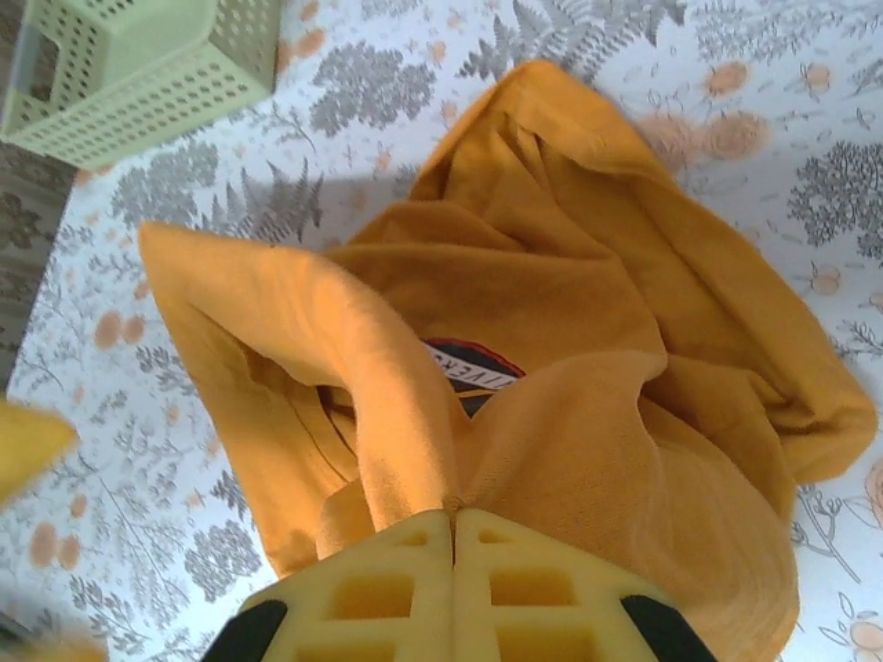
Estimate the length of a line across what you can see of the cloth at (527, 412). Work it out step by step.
Physical size ≈ 31.9 cm
Endpoints: (258, 527), (796, 299)
Apparent size = √((796 - 258)² + (527 - 299)²) = 584 px
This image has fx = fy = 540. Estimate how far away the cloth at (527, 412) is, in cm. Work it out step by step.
Distance from the camera = focal length · physical size / apparent size = 540 · 31.9 / 584 = 29.5 cm
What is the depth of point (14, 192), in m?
0.628
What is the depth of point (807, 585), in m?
0.245
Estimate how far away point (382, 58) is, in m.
0.441
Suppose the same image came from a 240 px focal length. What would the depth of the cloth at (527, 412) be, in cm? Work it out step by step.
Distance from the camera = focal length · physical size / apparent size = 240 · 31.9 / 584 = 13.1 cm
